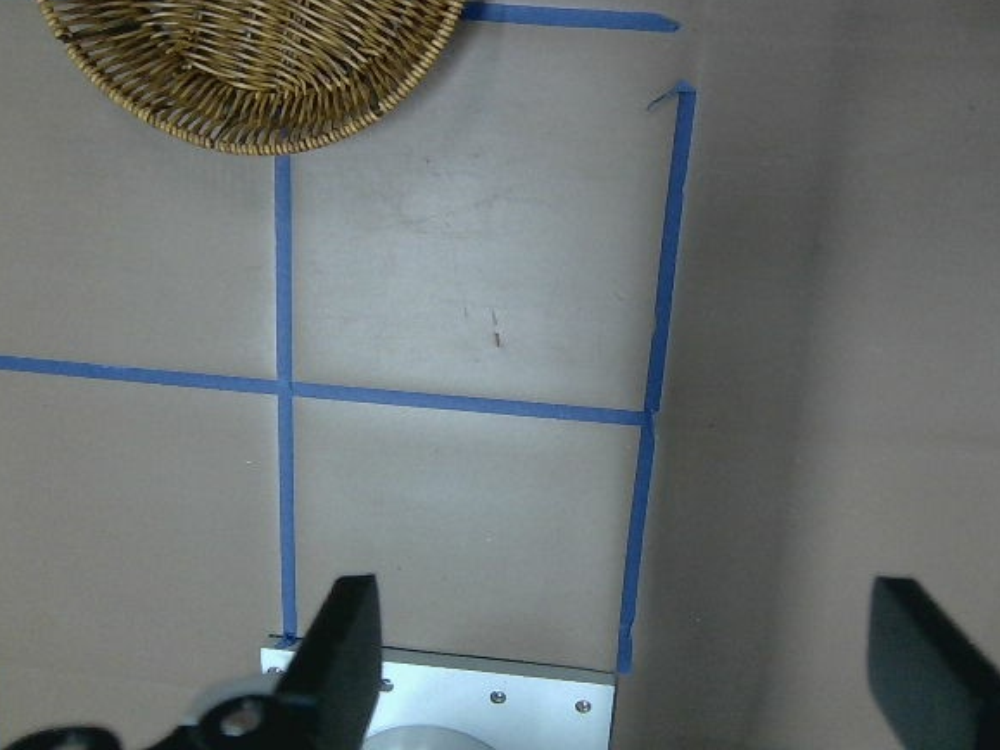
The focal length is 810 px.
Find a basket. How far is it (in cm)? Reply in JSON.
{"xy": [297, 28], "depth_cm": 43.6}
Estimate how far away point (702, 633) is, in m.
0.522
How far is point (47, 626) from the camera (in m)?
0.552
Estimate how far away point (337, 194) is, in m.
0.466
